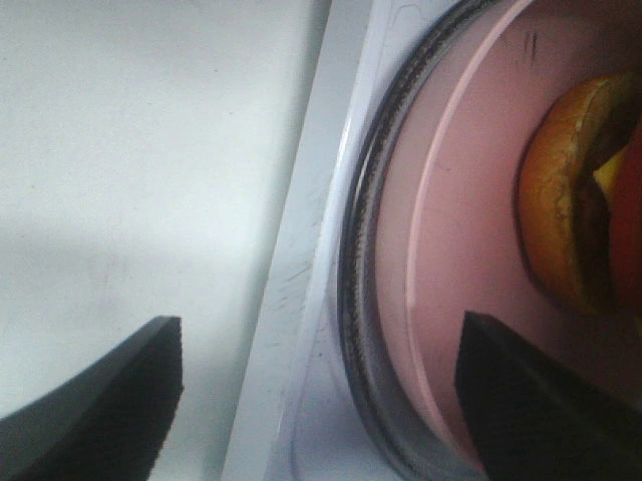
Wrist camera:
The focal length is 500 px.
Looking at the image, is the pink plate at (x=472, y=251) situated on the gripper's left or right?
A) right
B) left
A
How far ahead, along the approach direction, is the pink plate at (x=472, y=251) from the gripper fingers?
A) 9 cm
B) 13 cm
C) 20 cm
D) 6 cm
A
